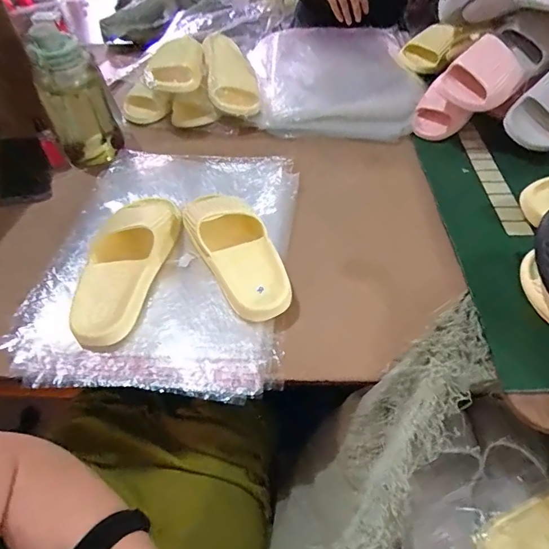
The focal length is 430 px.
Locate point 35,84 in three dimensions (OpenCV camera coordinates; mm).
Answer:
(-379, -302, 679)

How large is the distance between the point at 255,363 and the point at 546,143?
630 mm

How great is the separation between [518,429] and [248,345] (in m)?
0.387

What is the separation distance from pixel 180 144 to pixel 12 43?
30.2cm

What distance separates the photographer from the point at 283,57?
0.966m

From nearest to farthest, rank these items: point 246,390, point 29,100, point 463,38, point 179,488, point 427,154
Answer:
point 246,390
point 179,488
point 29,100
point 427,154
point 463,38

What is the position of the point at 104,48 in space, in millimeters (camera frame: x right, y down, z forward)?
(-433, -576, 1092)

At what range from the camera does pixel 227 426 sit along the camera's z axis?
583 millimetres

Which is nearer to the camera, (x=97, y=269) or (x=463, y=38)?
(x=97, y=269)

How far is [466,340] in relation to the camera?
0.516 meters

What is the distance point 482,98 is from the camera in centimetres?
72.1

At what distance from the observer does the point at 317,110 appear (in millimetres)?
827

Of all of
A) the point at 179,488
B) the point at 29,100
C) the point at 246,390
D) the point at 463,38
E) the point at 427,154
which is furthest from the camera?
the point at 463,38

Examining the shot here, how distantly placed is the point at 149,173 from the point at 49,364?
353mm

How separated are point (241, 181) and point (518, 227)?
17.35 inches

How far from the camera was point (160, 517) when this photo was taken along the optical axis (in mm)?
541

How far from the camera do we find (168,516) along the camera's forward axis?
0.540 metres

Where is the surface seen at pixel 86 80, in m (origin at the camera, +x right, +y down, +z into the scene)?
(-0.308, -0.317, 0.702)

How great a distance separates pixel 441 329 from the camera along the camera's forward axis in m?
0.515

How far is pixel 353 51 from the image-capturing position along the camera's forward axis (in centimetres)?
94.9

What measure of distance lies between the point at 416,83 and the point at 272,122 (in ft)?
0.981

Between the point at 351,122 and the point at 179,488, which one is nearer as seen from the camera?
the point at 179,488

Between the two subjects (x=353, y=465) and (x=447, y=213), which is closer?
(x=353, y=465)
